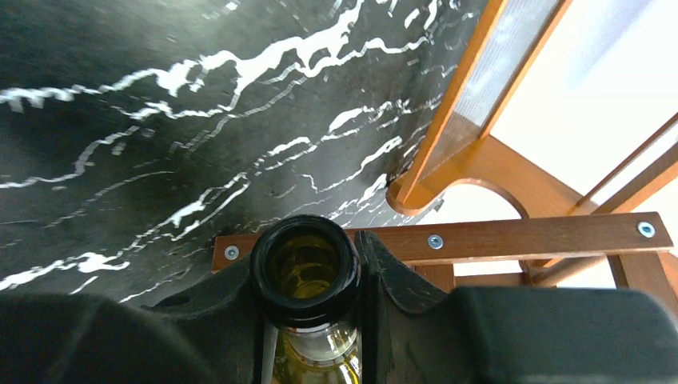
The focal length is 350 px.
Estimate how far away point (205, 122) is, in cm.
13.0
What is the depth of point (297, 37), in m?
0.135
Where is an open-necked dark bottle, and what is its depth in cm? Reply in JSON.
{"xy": [305, 268], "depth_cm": 11.8}
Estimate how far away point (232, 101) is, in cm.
13.2
